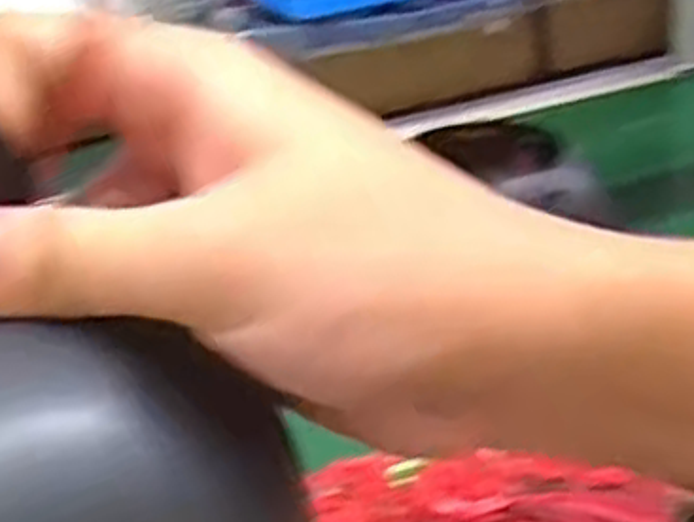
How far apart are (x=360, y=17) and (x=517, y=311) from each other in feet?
2.852

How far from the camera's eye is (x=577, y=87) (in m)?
1.062

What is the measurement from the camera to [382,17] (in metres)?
1.030

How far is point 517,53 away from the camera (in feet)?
3.359

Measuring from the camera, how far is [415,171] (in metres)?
0.195

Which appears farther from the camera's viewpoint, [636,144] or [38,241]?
[636,144]

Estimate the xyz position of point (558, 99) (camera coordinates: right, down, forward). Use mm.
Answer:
(197, -150, 1066)

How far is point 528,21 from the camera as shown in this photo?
101.7 cm

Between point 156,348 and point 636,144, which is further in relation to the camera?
point 636,144

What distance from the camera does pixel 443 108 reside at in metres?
1.123

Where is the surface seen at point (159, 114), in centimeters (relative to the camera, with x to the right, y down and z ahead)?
(-3.3, -2.6, 20.3)

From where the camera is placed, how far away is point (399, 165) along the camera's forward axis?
0.638 ft

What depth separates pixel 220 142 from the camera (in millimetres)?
199

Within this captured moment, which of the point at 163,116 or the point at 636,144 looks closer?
the point at 163,116

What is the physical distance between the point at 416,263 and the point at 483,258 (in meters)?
0.012

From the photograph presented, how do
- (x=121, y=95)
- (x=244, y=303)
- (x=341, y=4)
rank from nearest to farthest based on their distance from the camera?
(x=244, y=303)
(x=121, y=95)
(x=341, y=4)

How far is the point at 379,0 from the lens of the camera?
102.8cm

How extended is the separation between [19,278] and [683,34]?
95.0 cm

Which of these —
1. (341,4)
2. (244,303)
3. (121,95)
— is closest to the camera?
(244,303)

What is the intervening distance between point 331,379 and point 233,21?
835 millimetres

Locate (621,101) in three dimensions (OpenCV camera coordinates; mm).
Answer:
(252, -147, 1058)

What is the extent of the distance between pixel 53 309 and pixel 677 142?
3.110 ft
